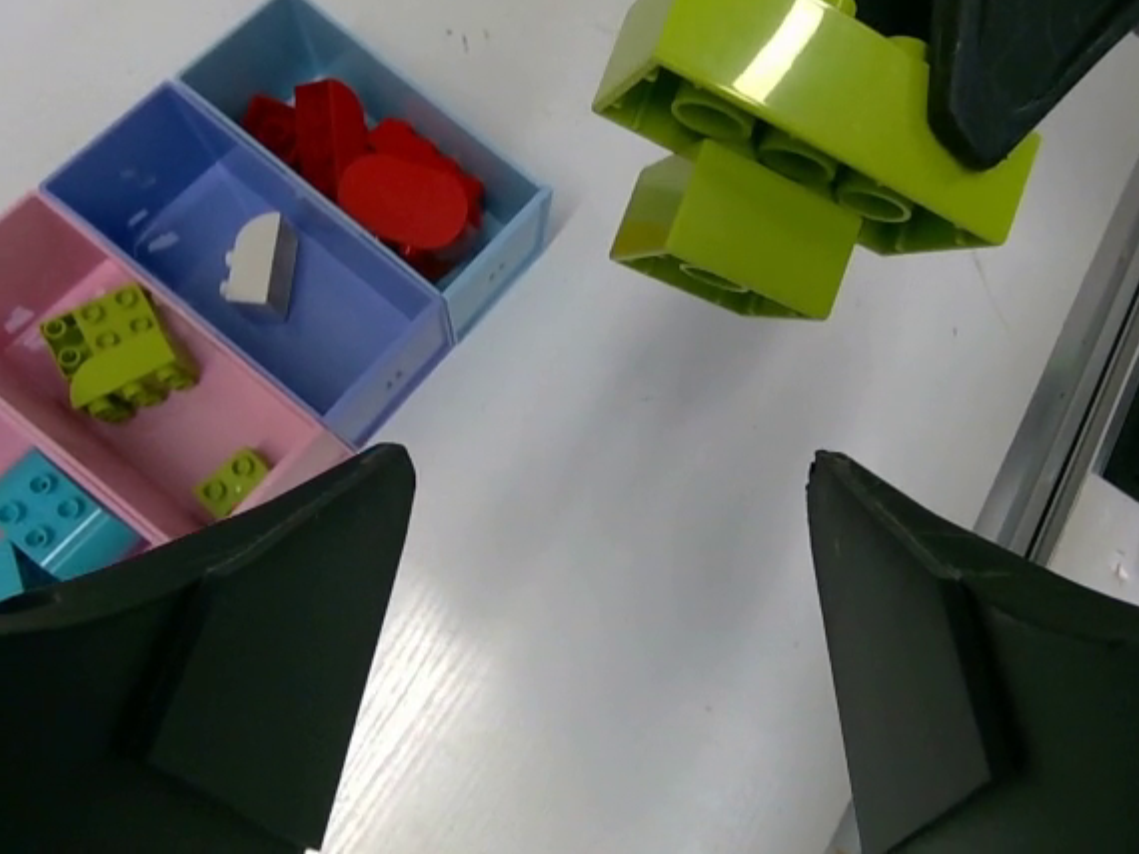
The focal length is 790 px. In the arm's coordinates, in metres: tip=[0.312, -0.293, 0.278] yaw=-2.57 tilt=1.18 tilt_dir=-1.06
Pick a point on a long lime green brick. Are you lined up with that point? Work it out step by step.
Long lime green brick: pixel (736, 55)
Spot straight below the gripper: (543, 562)
Error right in the picture ≈ 0.011 m
Error up in the picture ≈ 0.047 m
Picture right, in the arm's axes = (cos(yaw), sin(yaw)) = (cos(-2.57), sin(-2.57)) = (-0.841, -0.541)
Picture up, in the arm's axes = (-sin(yaw), cos(yaw)) = (0.541, -0.841)
Move = error right × picture right + error up × picture up = 0.011 × (-0.841, -0.541) + 0.047 × (0.541, -0.841) = (0.016, -0.045) m
Goal = tip + move = (0.312, -0.293) + (0.016, -0.045) = (0.328, -0.338) m
Distance to move = √(0.016² + (-0.045)²) = 0.048 m
Lined up (within 0.02 m)? 0.048 ≥ 0.02, so no
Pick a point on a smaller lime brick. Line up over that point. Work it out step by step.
Smaller lime brick: pixel (212, 493)
Spot straight below the gripper: (543, 562)
Error right in the picture ≈ -0.157 m
Error up in the picture ≈ 0.026 m
Picture right, in the arm's axes = (cos(yaw), sin(yaw)) = (cos(-2.57), sin(-2.57)) = (-0.841, -0.541)
Picture up, in the arm's axes = (-sin(yaw), cos(yaw)) = (0.541, -0.841)
Move = error right × picture right + error up × picture up = -0.157 × (-0.841, -0.541) + 0.026 × (0.541, -0.841) = (0.146, 0.063) m
Goal = tip + move = (0.312, -0.293) + (0.146, 0.063) = (0.458, -0.230) m
Distance to move = √(0.146² + 0.063²) = 0.159 m
Already lined up (within 0.02 m)? 0.159 ≥ 0.02, so no
